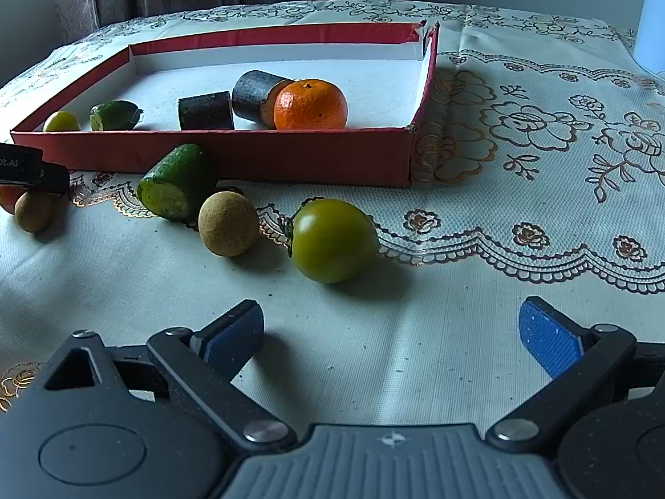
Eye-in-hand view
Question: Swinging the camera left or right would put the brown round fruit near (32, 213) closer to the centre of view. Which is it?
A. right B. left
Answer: B

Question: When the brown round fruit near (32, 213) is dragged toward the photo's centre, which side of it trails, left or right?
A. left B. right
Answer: A

